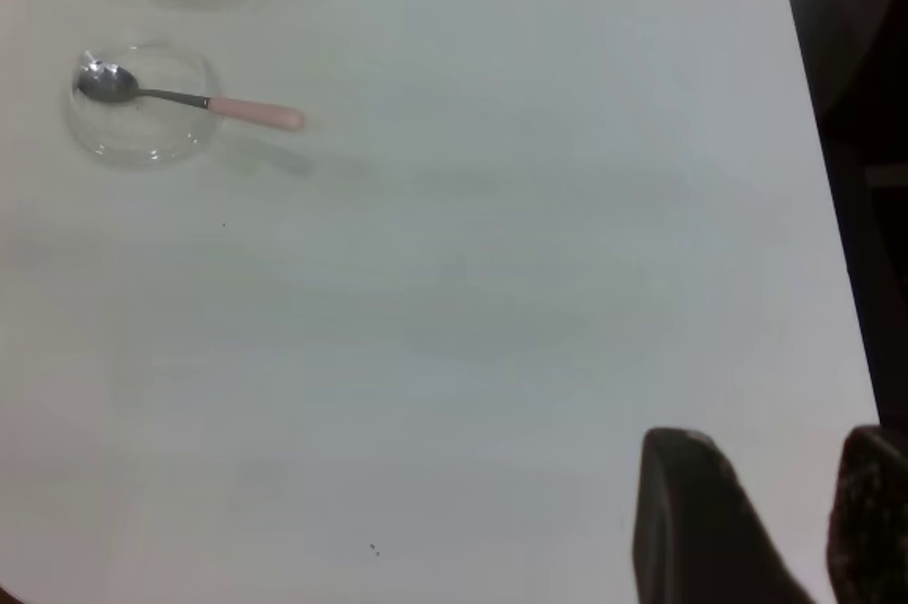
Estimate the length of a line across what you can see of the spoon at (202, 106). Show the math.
Real size ≈ 13.0 cm
Endpoints: (77, 75), (295, 130)
Size in the image = √((295 - 77)² + (130 - 75)²) = 225 px
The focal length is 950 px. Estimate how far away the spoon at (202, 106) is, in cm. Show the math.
Depth = focal length · real size / size in the image = 950 · 13.0 / 225 = 54.9 cm
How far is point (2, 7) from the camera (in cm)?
58.1
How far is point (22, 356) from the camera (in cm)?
48.0
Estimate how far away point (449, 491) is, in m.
0.459
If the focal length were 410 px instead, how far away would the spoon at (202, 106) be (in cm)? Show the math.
Depth = focal length · real size / size in the image = 410 · 13.0 / 225 = 23.7 cm
